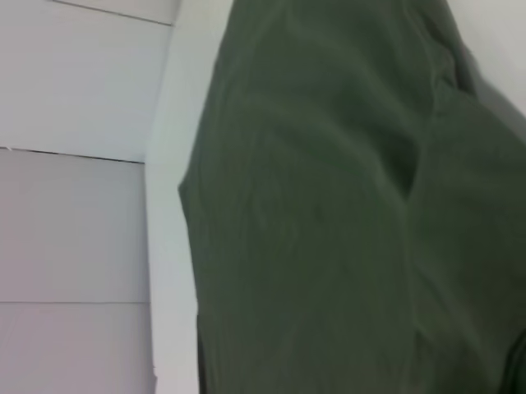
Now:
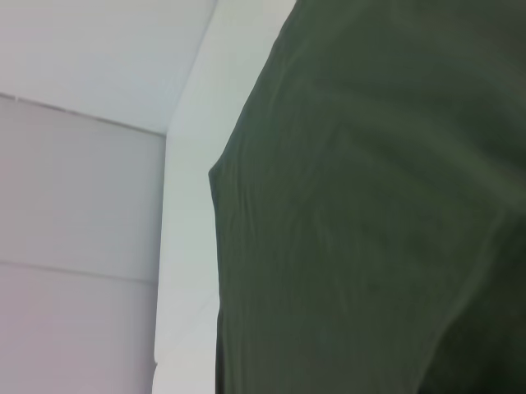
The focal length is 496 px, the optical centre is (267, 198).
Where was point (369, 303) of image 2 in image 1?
[294, 268]
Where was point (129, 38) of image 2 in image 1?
[94, 77]
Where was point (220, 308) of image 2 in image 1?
[197, 310]
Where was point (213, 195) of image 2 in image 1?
[183, 208]
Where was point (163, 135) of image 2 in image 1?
[142, 162]
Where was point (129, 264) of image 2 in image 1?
[121, 288]
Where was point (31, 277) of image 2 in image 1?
[29, 312]
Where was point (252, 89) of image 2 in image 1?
[203, 105]
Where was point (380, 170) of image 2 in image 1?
[292, 155]
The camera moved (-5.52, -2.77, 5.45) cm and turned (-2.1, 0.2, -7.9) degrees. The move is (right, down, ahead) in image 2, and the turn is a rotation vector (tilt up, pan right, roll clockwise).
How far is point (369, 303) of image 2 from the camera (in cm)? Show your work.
Match in image 1: (294, 268)
Lens distortion: small
Corrected for the turn = (294, 268) rotated by (2.1, -0.2, 7.9) degrees = (284, 253)
Shift in x = 284 - 369 = -85 px
Pixels from centre = 284 - 267 = 17 px
Depth = (focal length * move right - pixels from centre * move ahead) / shift = (496 * (-5.52) - 17 * 5.45) / (-85) = (-2737.92 - 92.65) / (-85) = -2830.57 / (-85) = 33.3 cm
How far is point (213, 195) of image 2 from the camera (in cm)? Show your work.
Match in image 1: (183, 208)
Lens distortion: small
Corrected for the turn = (183, 208) rotated by (2.1, -0.2, 7.9) degrees = (182, 178)
Shift in x = 182 - 213 = -31 px
Pixels from centre = 182 - 267 = -85 px
Depth = (focal length * move right - pixels from centre * move ahead) / shift = (496 * (-5.52) - (-85) * 5.45) / (-31) = (-2737.92 - (-463.25)) / (-31) = -2274.67 / (-31) = 73.4 cm
